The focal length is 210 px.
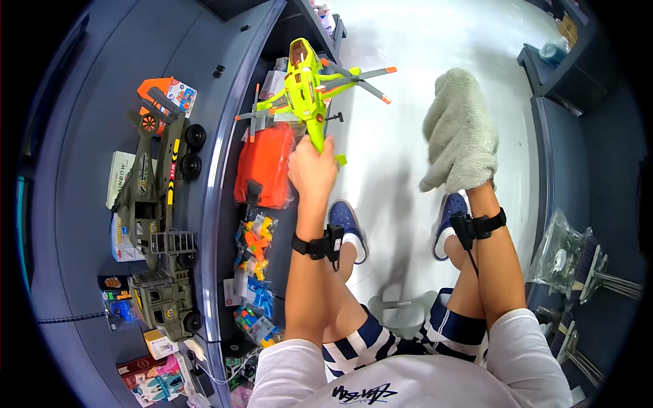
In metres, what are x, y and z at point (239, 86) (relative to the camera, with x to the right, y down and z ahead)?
(-0.260, -0.331, 0.452)

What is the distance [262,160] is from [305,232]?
636mm

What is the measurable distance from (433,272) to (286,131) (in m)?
0.93

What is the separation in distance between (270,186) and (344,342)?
2.203 feet

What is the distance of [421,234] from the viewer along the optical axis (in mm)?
886

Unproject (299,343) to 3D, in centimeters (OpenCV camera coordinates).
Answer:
(-5.8, 22.3, 29.1)

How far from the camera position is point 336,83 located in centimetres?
27.8

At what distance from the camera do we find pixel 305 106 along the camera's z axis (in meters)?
0.34

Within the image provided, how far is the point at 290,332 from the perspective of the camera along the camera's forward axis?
12.46 inches

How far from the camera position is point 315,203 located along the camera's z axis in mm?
341

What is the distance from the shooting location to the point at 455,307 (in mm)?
374

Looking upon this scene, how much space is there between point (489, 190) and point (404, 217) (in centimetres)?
65.3

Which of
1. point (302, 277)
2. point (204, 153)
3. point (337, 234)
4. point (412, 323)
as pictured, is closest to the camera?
point (302, 277)

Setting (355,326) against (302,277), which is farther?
(355,326)

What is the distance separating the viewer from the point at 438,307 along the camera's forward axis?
454mm

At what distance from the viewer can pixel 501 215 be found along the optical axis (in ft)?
0.80

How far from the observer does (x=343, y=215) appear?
934 mm

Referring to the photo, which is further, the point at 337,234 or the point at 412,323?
the point at 412,323

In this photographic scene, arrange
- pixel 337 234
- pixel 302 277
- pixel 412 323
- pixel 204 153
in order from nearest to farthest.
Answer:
pixel 302 277 → pixel 337 234 → pixel 204 153 → pixel 412 323

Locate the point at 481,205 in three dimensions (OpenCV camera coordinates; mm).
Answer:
(223, -4, 262)

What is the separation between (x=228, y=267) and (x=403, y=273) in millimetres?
830

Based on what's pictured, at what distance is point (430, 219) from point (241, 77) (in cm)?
90.3

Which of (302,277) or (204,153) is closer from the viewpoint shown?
(302,277)
